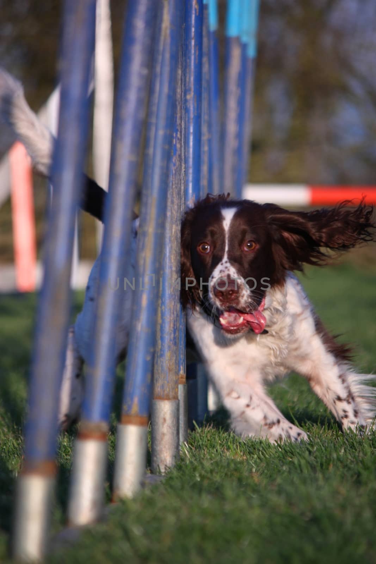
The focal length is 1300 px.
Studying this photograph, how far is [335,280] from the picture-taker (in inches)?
1123

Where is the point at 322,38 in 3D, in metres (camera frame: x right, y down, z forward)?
(3.52, -6.38, 34.12)

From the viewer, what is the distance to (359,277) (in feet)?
97.5

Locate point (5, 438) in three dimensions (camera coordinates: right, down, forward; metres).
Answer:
(-0.71, 0.61, 5.04)

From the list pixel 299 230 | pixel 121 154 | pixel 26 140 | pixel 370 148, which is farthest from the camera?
pixel 370 148

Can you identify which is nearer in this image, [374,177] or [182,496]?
[182,496]

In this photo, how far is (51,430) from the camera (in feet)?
8.73

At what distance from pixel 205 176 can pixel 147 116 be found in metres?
2.56

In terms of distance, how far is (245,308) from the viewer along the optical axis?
5.33 metres

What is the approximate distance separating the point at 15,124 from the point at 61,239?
222 centimetres

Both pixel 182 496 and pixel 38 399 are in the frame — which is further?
pixel 182 496

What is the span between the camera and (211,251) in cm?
566

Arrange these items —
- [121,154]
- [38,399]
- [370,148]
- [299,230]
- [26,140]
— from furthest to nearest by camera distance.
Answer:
[370,148]
[299,230]
[26,140]
[121,154]
[38,399]

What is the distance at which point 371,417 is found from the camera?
17.8ft

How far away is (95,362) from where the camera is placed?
3053 mm

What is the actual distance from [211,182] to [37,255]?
22195 mm

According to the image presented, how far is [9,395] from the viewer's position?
718 cm

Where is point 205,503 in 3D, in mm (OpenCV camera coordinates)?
(42, 533, 3139)

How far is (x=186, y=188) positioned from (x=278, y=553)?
10.1ft

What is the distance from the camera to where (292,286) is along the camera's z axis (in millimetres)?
5953

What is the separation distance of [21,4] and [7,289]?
5.44 m

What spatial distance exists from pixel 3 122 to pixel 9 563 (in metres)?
2.71
